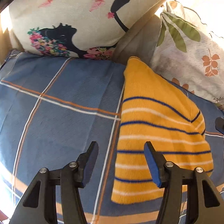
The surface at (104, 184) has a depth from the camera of 15 cm.
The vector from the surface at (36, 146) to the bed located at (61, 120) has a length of 8 cm.
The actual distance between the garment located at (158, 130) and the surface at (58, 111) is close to 19 cm.
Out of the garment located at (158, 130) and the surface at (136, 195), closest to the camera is the surface at (136, 195).
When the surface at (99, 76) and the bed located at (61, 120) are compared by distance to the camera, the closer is the bed located at (61, 120).
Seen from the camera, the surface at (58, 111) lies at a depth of 20 cm.
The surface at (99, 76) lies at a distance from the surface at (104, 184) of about 23 cm.
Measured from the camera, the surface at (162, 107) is 16 cm away.
